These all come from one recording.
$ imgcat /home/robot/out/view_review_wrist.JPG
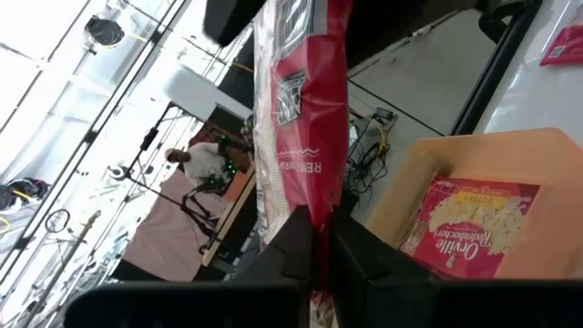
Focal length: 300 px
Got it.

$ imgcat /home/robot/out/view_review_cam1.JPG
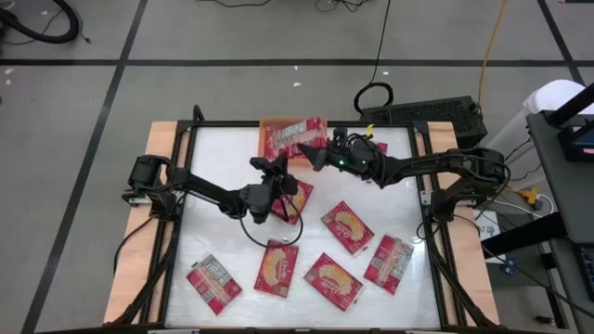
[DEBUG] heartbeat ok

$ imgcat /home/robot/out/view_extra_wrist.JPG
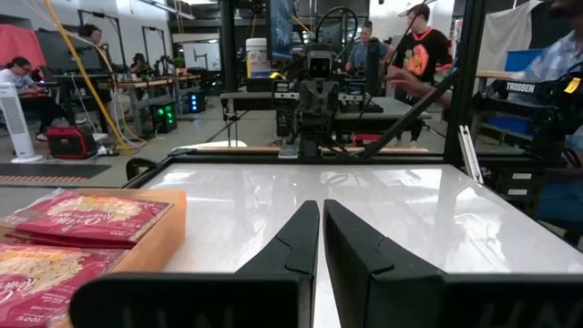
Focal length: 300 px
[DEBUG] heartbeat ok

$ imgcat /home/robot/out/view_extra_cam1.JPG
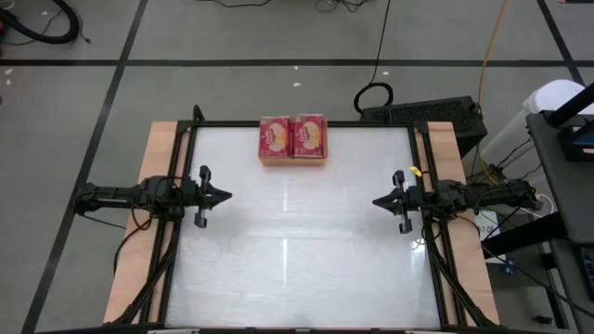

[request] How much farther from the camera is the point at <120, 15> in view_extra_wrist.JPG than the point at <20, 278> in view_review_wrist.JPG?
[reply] 1.06 m
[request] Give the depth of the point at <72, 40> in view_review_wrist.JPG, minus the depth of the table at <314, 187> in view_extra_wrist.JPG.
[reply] 2.46 m
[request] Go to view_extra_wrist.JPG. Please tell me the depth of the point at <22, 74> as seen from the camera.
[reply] about 3.48 m
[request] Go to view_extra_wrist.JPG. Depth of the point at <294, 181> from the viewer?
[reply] about 0.65 m
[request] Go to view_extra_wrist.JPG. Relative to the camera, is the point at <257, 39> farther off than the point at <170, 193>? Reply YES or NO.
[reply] YES
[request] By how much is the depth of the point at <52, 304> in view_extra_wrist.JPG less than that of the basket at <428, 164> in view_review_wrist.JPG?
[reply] 0.15 m
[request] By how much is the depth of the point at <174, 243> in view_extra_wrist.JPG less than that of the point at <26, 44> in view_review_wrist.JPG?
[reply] 2.46 m
